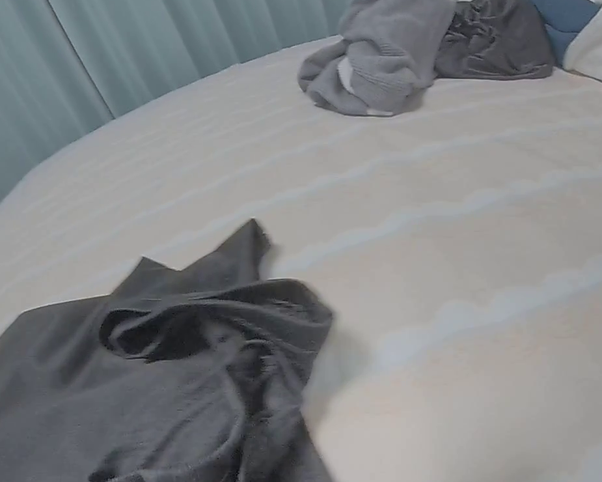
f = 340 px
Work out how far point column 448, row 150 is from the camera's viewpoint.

255 mm.

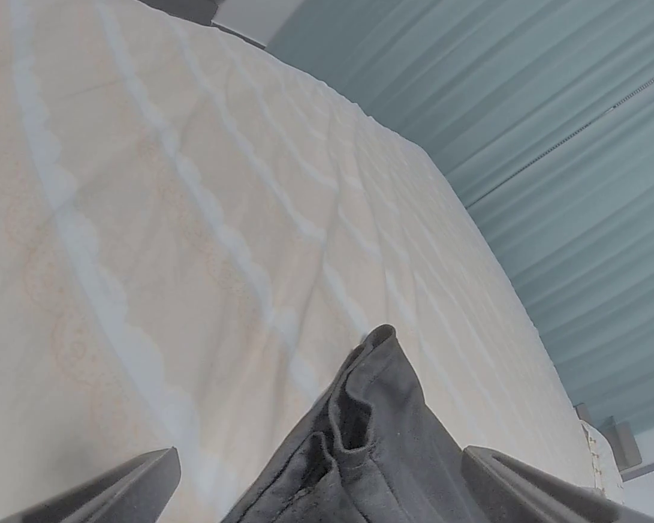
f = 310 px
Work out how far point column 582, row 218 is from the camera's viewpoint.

1225 mm.

